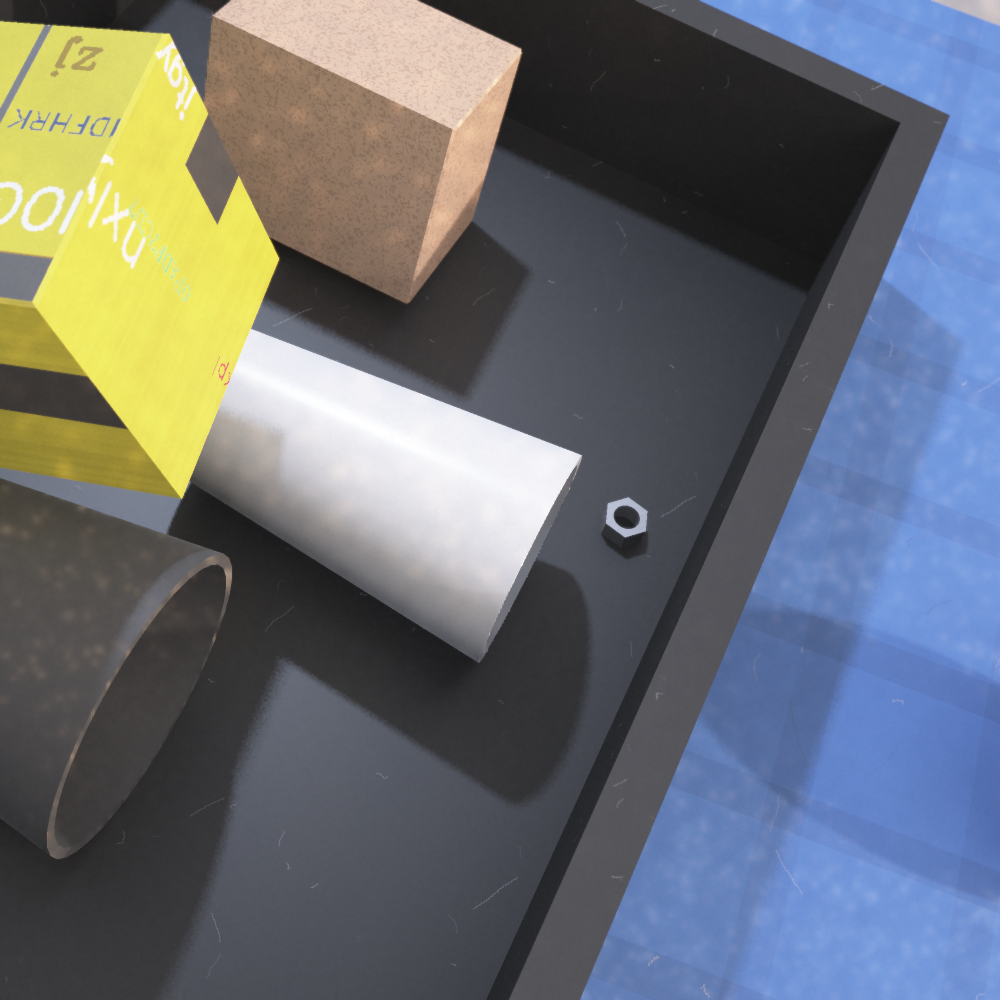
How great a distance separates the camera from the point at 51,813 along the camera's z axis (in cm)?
32.4

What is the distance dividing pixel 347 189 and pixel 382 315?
1.86 inches

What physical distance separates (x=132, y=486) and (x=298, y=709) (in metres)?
0.10

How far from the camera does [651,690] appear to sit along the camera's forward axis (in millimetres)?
350

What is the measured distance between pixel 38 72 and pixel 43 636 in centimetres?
12.2

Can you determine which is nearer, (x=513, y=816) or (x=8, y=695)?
(x=8, y=695)

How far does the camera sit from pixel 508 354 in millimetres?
486

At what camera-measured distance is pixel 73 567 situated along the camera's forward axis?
1.090 ft

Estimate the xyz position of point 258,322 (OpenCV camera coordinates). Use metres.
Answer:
(-0.079, -0.058, 0.475)

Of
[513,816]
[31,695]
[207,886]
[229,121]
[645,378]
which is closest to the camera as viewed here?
[31,695]

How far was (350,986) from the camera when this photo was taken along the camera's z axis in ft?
1.22

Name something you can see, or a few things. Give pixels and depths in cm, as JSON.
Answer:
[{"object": "box", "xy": [359, 127], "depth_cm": 43.8}]

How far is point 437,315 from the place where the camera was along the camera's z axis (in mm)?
489

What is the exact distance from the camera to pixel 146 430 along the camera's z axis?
318 millimetres

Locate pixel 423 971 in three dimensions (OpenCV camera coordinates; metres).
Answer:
(-0.020, 0.123, 0.378)

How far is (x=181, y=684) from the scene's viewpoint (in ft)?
1.30

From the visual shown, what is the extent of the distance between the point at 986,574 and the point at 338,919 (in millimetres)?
241

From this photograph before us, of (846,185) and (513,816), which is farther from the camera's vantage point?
(846,185)
